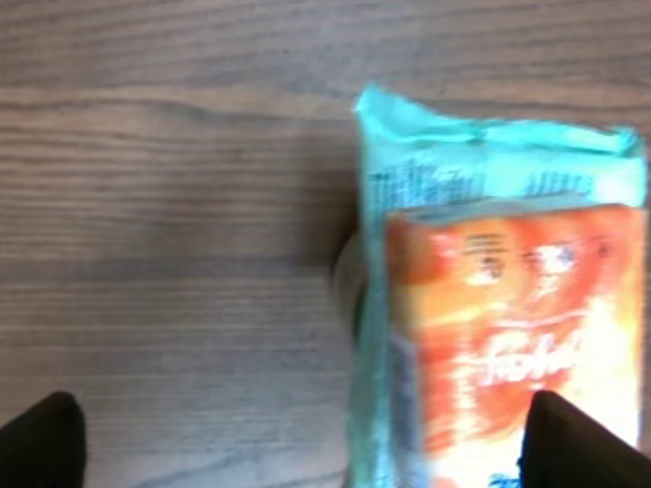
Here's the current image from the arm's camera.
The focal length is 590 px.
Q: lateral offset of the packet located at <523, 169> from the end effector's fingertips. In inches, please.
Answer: 2 in to the right
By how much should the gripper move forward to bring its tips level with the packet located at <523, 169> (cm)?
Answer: 7 cm
